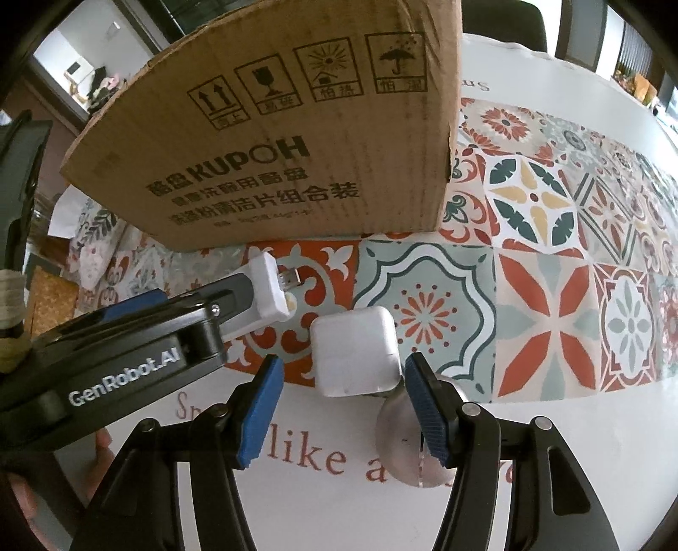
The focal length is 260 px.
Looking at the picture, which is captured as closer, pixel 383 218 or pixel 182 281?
pixel 383 218

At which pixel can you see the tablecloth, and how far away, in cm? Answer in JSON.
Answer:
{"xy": [551, 296], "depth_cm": 13.4}

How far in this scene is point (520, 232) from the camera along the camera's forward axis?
15.1cm

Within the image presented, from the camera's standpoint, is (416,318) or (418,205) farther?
(416,318)

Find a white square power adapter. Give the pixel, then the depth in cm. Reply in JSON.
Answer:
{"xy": [355, 351], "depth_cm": 12.6}

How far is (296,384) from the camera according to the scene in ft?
0.515

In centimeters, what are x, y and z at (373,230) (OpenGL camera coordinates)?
(2.0, 4.0, -16.5)

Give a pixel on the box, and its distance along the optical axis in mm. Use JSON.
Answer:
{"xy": [297, 140], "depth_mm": 91}

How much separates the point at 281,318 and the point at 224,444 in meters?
0.111

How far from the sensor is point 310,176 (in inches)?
4.51

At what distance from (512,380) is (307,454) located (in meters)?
0.135

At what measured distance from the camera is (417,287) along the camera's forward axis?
0.518 ft

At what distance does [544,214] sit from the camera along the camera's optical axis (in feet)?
0.490

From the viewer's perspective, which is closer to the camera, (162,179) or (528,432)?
(528,432)

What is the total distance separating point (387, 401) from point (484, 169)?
18.6 centimetres

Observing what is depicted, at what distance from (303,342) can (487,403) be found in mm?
122

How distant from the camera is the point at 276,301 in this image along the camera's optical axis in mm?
160

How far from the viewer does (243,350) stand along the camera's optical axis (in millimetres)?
172

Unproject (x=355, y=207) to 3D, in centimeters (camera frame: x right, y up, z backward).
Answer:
(0.7, 4.7, -14.1)

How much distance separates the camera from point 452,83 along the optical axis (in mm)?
60

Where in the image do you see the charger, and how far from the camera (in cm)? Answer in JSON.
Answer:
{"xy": [268, 293], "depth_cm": 16.1}
